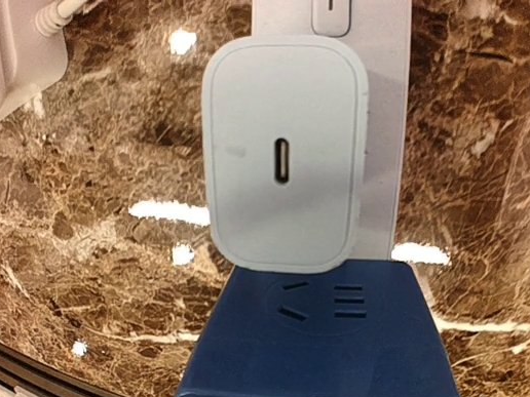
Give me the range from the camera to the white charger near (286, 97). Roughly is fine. Approximately 8 centimeters
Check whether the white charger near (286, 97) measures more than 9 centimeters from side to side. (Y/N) N
